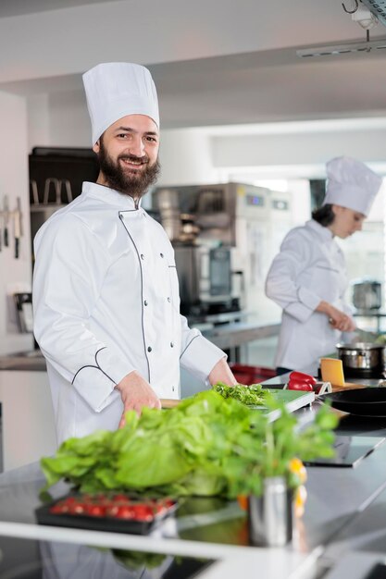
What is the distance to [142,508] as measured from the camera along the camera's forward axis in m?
1.25

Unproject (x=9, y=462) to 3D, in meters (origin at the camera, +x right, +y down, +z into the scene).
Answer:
(-0.96, 0.91, 4.54)

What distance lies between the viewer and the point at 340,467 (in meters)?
1.69

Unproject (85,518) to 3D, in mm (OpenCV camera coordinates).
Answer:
(-155, 330, 1246)

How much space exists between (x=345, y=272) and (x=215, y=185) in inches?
183

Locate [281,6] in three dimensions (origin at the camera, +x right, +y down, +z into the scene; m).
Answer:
(0.41, -1.30, 3.99)

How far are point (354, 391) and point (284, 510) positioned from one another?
1214mm

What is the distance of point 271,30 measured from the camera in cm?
402

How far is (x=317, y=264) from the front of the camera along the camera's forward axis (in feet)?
13.4

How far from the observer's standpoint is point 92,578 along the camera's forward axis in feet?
3.62

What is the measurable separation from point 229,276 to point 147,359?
5674mm

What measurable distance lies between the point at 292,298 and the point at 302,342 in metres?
0.22

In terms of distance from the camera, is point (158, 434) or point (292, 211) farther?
point (292, 211)

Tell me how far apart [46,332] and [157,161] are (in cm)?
67

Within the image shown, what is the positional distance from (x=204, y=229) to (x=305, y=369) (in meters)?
5.22

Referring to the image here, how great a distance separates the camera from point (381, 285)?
1064 cm

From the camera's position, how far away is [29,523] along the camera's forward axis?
131cm

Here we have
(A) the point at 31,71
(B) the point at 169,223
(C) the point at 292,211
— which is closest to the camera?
(A) the point at 31,71

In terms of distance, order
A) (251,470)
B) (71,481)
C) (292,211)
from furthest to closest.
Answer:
(292,211) → (71,481) → (251,470)

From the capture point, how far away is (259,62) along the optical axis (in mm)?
4324

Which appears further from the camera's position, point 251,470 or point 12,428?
point 12,428

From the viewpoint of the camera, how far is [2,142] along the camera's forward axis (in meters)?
4.89

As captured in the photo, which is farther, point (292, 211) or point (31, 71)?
point (292, 211)
